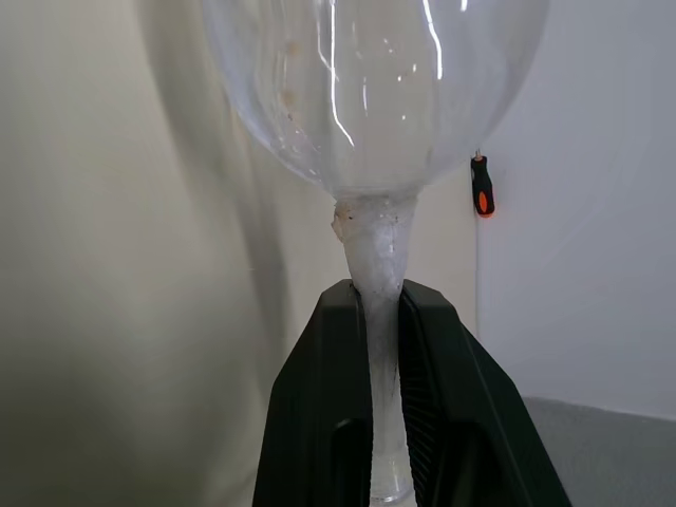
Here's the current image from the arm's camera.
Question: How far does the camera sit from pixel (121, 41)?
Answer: 9.0 cm

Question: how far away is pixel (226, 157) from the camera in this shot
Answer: 11.3 cm

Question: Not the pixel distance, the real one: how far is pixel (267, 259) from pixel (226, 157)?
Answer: 3.3 cm

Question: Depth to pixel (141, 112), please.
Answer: 9.3 cm

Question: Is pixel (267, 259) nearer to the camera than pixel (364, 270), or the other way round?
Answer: Pixel (364, 270)

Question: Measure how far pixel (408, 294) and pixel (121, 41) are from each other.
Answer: 8.2 cm

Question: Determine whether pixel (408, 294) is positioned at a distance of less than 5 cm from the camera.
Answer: No

